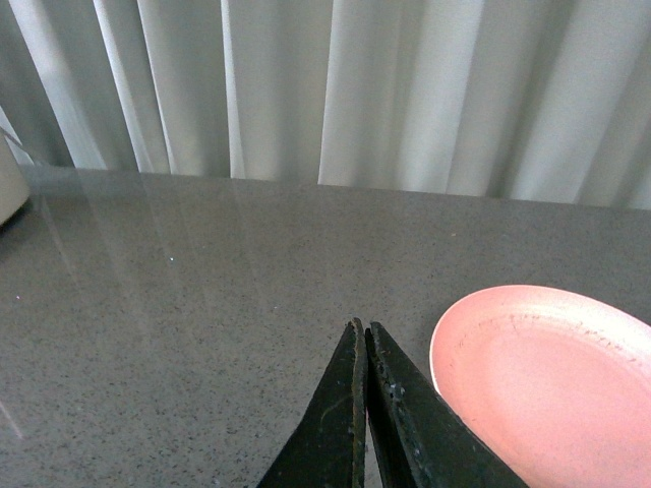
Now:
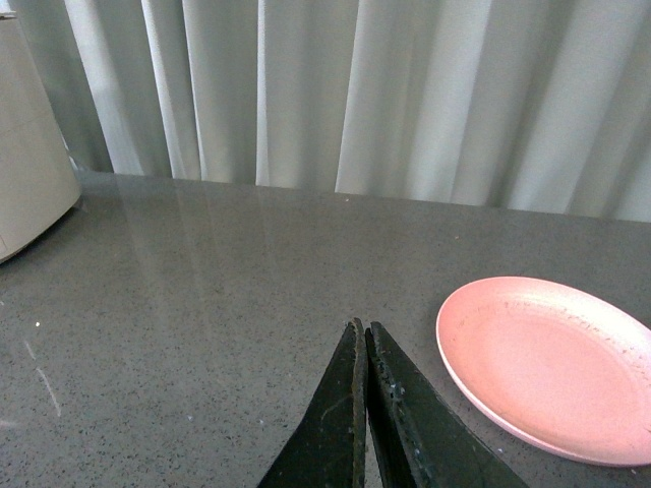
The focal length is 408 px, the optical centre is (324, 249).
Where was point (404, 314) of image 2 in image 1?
[393, 333]
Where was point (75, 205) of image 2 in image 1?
[24, 206]
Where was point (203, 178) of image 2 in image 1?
[172, 170]
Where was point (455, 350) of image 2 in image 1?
[452, 379]
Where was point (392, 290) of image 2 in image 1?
[379, 302]
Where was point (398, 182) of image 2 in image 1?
[387, 172]
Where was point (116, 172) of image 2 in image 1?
[76, 165]
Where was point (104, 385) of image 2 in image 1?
[28, 437]
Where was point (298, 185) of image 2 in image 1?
[277, 177]
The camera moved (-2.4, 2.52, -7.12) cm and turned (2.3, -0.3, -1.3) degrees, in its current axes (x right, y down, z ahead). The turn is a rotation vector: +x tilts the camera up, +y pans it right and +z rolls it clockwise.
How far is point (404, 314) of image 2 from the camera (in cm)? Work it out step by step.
Match in image 1: (393, 333)
Lens distortion: small
Corrected for the turn = (393, 333) rotated by (-2.3, 0.3, 1.3) degrees = (394, 352)
Shift in y = 352 - 314 = 38 px
Pixels from centre = 352 - 249 = 103 px
Depth = (focal length · move down - pixels from centre · move ahead) / shift = (408 · 2.52 - 103 · (-7.12)) / 38 = (1028.16 - (-733.36)) / 38 = 1761.52 / 38 = 46.4 cm
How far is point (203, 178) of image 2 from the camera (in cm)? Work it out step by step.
Match in image 1: (172, 170)
Lens distortion: small
Corrected for the turn = (172, 170) rotated by (-2.3, 0.3, 1.3) degrees = (177, 184)
Shift in x = 177 - 203 = -26 px
Pixels from centre = 177 - 324 = -147 px
Depth = (focal length · move right - pixels from centre · move ahead) / shift = (408 · (-2.4) - (-147) · (-7.12)) / (-26) = (-979.2 - 1046.64) / (-26) = -2025.84 / (-26) = 77.9 cm
